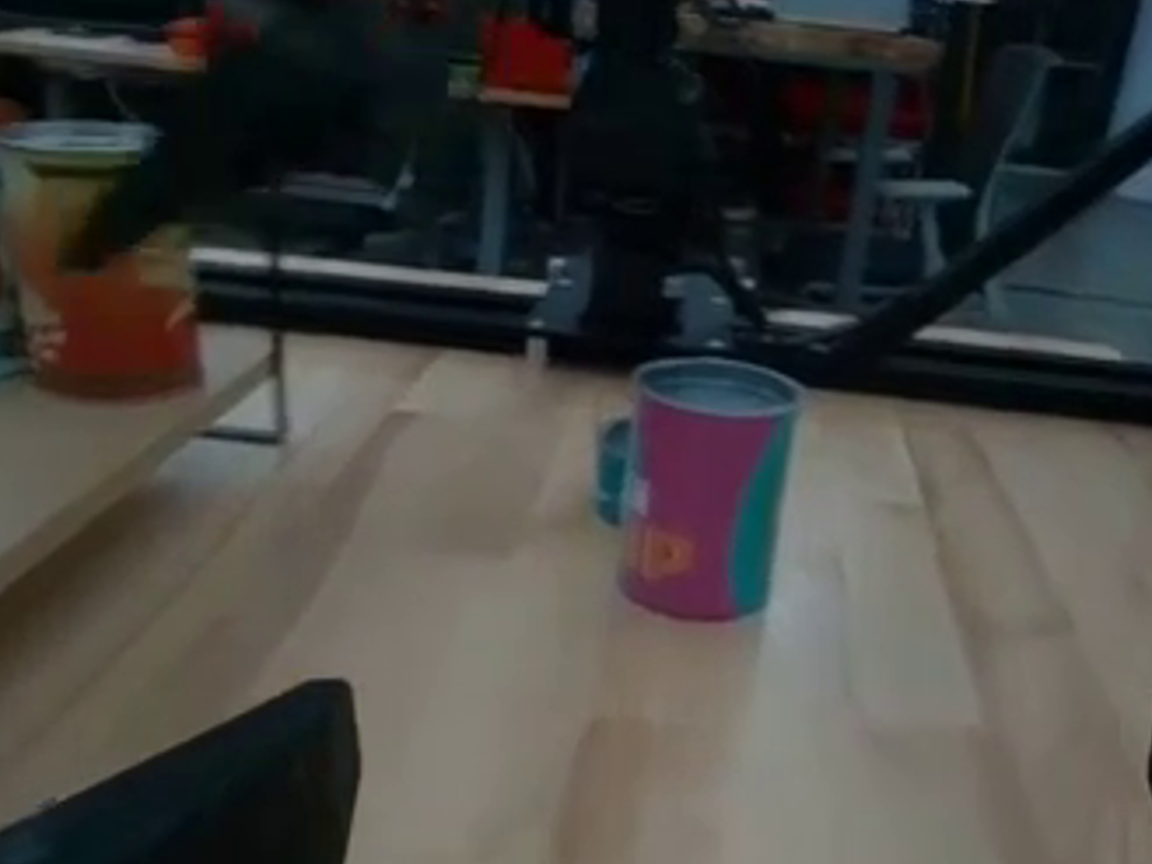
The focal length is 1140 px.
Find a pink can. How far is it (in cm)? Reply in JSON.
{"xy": [702, 487], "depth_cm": 40.6}
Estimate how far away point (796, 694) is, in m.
0.40
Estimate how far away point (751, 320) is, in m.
0.72
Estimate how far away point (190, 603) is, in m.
0.41
